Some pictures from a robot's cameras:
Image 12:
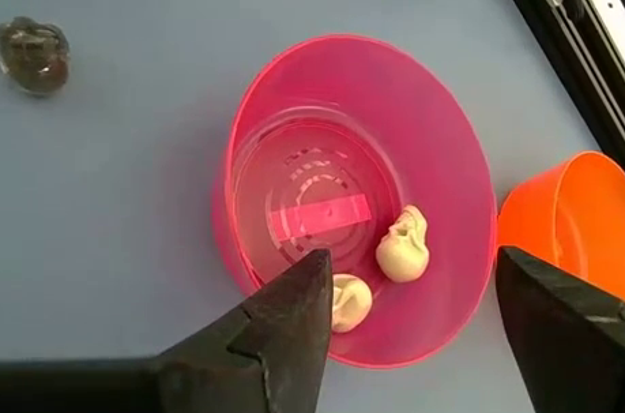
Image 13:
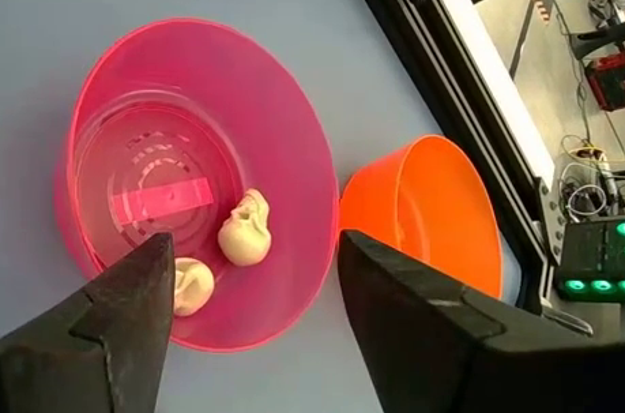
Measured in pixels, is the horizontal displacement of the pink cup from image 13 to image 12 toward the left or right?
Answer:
Right.
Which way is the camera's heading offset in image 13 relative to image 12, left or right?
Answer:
Right.
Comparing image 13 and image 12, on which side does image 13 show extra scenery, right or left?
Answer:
Right.
